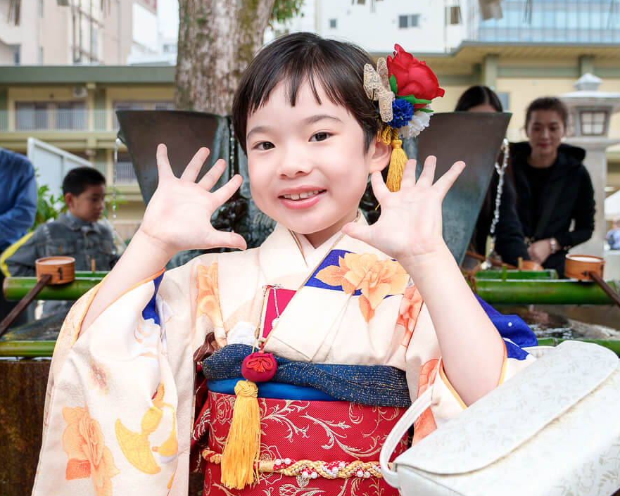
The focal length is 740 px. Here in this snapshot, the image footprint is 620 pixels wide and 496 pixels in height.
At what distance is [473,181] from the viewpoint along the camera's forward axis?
2.93 m

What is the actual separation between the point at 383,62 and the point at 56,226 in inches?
130

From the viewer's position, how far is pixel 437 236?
49.3 inches

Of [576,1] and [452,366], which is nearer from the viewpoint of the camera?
[452,366]

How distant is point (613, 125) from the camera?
2265 centimetres

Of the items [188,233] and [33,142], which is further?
[33,142]

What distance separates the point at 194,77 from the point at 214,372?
515 centimetres

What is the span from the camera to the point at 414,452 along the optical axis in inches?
41.5

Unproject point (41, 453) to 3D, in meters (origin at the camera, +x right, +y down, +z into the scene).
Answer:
(-0.54, 0.41, 1.46)

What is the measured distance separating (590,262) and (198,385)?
1309mm

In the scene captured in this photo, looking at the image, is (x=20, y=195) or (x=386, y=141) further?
(x=20, y=195)

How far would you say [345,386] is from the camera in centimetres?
135

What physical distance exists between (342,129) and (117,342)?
22.1 inches

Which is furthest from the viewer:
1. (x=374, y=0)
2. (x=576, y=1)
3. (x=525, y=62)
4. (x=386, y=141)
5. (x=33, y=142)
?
(x=576, y=1)

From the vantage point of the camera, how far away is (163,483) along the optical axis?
1.35 m

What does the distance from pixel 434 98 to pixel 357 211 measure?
10.7 inches

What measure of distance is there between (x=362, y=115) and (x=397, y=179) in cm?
14

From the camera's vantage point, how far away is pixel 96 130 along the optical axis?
2298 cm

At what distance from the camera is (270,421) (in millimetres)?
1371

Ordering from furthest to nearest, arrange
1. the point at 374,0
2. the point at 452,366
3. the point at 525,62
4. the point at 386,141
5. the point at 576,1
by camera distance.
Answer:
the point at 576,1 > the point at 525,62 > the point at 374,0 > the point at 386,141 > the point at 452,366

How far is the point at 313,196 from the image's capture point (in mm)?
1382

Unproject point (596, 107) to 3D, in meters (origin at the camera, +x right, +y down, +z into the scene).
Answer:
(4.01, -1.97, 10.67)

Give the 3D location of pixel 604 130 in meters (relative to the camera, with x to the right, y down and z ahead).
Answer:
(4.15, -1.65, 10.74)
